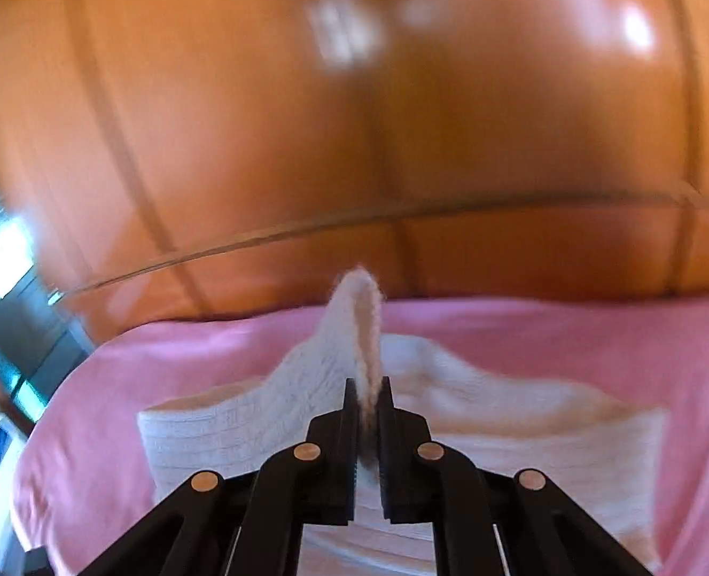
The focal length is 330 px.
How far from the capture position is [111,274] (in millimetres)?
573

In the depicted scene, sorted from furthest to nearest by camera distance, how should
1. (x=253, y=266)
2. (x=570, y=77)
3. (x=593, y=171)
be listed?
(x=253, y=266), (x=593, y=171), (x=570, y=77)

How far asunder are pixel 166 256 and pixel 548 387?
57.8cm

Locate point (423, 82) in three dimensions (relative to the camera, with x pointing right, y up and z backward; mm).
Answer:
(66, 200, -269)

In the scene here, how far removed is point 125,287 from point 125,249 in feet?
0.37

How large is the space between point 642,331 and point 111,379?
2.641 feet

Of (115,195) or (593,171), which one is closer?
(593,171)

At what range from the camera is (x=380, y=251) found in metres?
0.40

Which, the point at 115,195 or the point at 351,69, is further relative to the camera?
the point at 115,195

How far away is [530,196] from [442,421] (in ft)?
0.81

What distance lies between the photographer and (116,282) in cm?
58.2

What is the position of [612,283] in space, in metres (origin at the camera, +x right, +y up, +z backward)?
(0.330, 0.011, -0.325)

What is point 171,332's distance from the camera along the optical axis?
0.54 meters

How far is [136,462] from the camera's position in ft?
1.00

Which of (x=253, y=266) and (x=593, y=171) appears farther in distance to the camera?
(x=253, y=266)

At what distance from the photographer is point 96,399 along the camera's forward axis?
435mm

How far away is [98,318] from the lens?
2.343 ft

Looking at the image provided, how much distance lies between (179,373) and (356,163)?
0.38 meters

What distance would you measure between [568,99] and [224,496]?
0.38 m

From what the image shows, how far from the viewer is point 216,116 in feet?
1.10

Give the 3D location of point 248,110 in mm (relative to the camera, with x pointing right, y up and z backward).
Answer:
(-122, 205, -325)

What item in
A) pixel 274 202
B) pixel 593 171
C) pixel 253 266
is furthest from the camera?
pixel 253 266

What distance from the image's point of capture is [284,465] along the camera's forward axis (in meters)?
0.07
